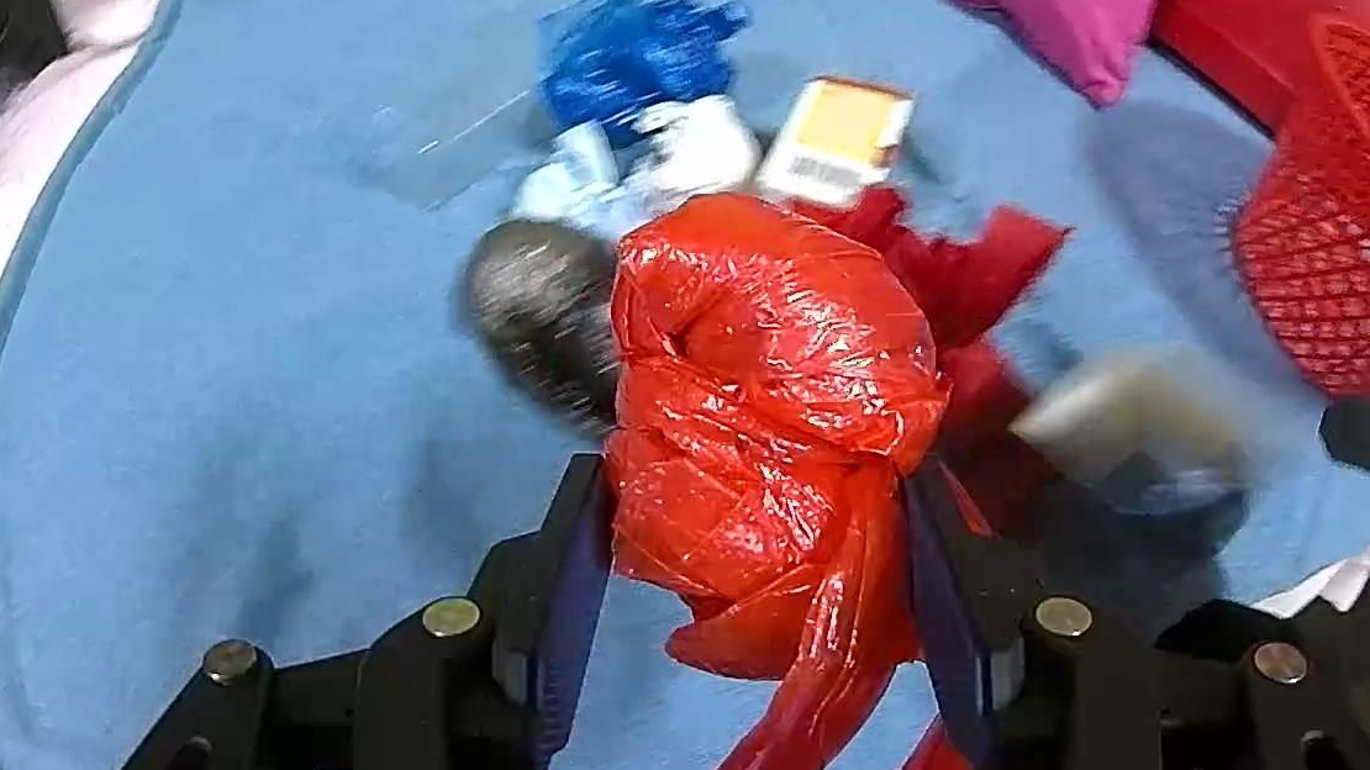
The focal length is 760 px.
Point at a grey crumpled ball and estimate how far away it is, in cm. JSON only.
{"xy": [538, 309], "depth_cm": 25.5}
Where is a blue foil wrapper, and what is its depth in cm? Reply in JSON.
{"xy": [636, 49], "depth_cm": 34.8}
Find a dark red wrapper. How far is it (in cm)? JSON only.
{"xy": [957, 262], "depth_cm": 25.9}
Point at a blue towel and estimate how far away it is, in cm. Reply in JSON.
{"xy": [253, 298], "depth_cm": 28.8}
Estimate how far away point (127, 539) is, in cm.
20.5
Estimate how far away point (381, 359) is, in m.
0.277
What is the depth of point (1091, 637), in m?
0.070
